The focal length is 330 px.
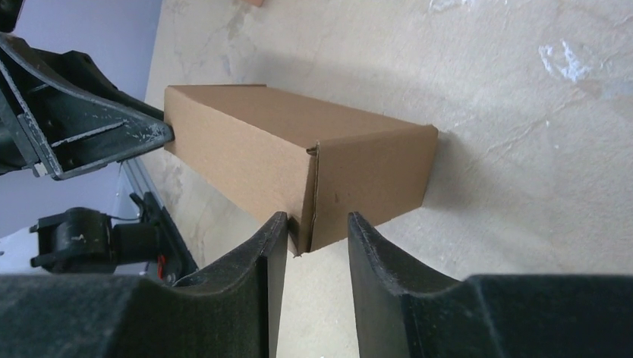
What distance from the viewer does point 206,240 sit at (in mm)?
428

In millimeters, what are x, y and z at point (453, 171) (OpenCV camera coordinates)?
(80, -5, 191)

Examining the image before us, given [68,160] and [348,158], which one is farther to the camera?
[68,160]

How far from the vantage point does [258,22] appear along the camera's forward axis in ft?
1.126

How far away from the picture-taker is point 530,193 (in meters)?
0.162

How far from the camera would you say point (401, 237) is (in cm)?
21.4

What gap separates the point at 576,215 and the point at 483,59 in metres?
0.092

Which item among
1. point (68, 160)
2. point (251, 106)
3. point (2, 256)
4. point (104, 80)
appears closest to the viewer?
point (251, 106)

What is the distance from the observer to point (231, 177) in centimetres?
18.2

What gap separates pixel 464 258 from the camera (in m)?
0.185

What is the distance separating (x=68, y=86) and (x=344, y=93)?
0.640 feet

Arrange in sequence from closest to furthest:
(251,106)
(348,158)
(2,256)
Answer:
(348,158) → (251,106) → (2,256)

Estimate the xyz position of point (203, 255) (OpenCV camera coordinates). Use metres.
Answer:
(-0.150, 0.101, 0.436)

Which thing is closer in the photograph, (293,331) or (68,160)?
(68,160)

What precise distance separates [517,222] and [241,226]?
0.273 meters

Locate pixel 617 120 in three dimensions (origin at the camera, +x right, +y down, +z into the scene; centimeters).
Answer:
(12.9, -2.5, 13.8)

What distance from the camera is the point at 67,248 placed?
0.413 m

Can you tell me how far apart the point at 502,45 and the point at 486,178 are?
71mm

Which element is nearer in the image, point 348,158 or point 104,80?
point 348,158

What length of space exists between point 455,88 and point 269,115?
0.109m

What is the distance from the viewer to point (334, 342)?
0.845 ft

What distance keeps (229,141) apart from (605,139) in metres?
0.177

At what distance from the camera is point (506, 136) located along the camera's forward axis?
170mm
